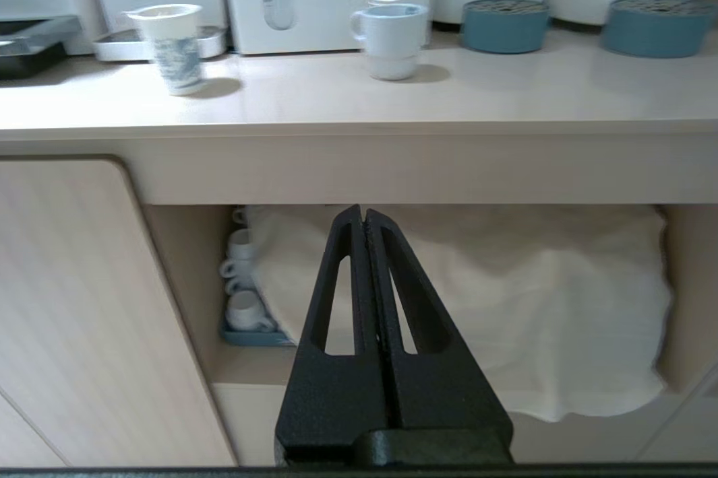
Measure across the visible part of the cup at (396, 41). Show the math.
True size ≈ 7.3 cm
Opposite edges: (361, 41), (423, 41)
Apparent size = 423 - 361 = 62 px
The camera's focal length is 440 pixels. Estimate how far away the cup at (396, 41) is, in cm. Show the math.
Distance = focal length * true size / apparent size = 440 * 7.3 / 62 = 51.8 cm
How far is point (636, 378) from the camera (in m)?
0.727
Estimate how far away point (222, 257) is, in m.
0.836
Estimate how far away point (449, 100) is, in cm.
48.8
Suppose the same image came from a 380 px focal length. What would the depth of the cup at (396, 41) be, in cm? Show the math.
Distance = focal length * true size / apparent size = 380 * 7.3 / 62 = 44.7 cm
